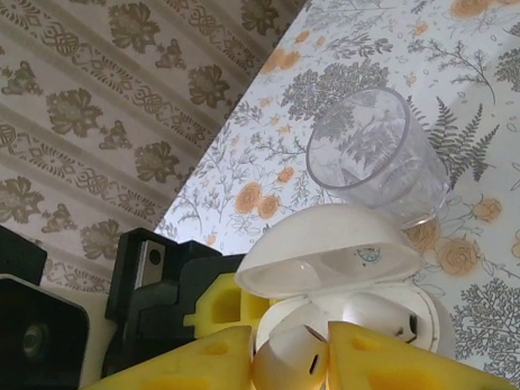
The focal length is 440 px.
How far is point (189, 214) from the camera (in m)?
0.572
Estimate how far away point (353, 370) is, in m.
0.070
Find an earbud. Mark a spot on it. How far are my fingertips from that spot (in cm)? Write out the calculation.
Where the fingertips would meet: pixel (289, 346), depth ≈ 9.3 cm
Earbud: pixel (289, 365), depth ≈ 8.4 cm
Forward = object depth - fingertip depth = 8.4 - 9.3 = -0.9 cm
Right of the fingertips ≈ 0.0 cm
Down from the fingertips ≈ 0.0 cm
Distance = √(forward² + right² + down²) = √((-0.9)² + 0.0² + 0.0²) = 0.9 cm
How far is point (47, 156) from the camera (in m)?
0.585
